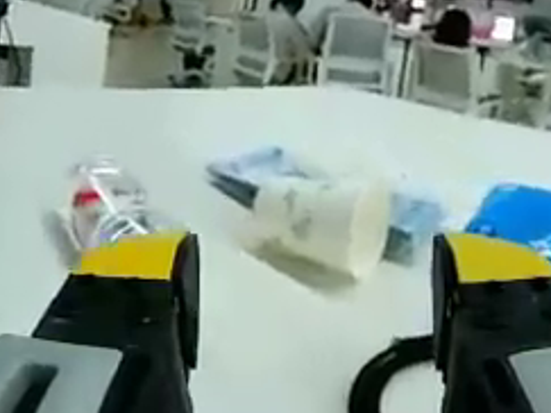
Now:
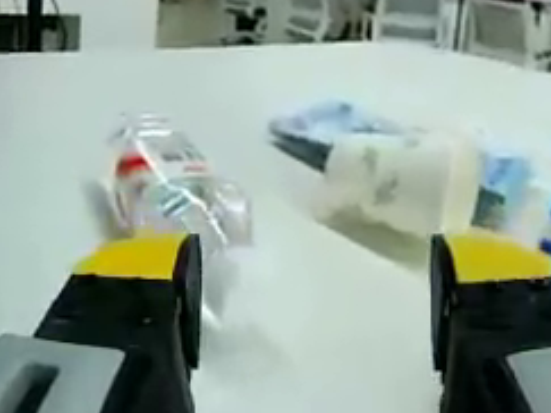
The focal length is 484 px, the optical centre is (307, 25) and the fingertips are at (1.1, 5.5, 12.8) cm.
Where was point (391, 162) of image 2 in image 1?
[306, 202]
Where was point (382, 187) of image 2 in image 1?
[298, 224]
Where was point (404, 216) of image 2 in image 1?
[319, 249]
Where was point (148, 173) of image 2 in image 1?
[101, 205]
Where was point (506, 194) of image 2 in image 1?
[414, 231]
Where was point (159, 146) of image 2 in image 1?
[110, 182]
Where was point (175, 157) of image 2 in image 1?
[123, 192]
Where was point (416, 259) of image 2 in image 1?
[330, 286]
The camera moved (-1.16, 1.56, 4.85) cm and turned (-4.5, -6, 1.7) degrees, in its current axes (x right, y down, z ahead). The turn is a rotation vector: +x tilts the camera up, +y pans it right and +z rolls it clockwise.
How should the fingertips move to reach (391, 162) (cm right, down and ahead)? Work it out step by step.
Same point in image 1: (306, 202)
Lens distortion: too large to triangulate
Estimated depth ≈ 26.9 cm
Right of the camera ≈ 4.8 cm
Down from the camera ≈ 7.9 cm
Offset = (right, down, depth) - fingertips = (4.8, 7.9, 26.9) - (1.1, 5.5, 12.8) = (3.7, 2.4, 14.1) cm
Is that point where the fingertips would close? no
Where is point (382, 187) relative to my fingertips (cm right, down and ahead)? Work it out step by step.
Same point in image 1: (298, 224)
Lens distortion: too large to triangulate
Estimated depth ≈ 26.8 cm
Right of the camera ≈ 4.3 cm
Down from the camera ≈ 9.4 cm
Offset = (right, down, depth) - fingertips = (4.3, 9.4, 26.8) - (1.1, 5.5, 12.8) = (3.2, 3.9, 14.0) cm
Is that point where the fingertips would close? no
